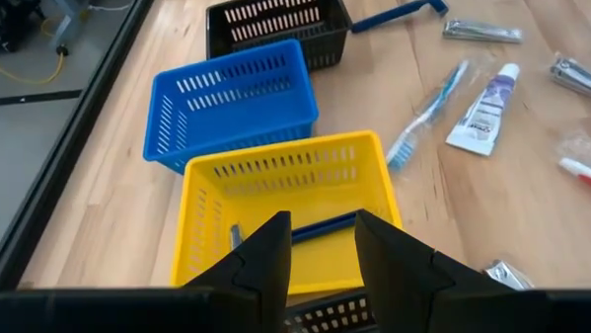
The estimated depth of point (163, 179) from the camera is 32.6 cm.
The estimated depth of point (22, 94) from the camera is 199.9 cm.
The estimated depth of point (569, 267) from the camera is 22.1 cm.
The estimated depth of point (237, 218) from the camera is 28.3 cm.
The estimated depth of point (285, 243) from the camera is 8.9 cm.
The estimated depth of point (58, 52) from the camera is 218.2 cm.
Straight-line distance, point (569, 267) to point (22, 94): 266.3 cm.
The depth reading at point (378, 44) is 38.3 cm.
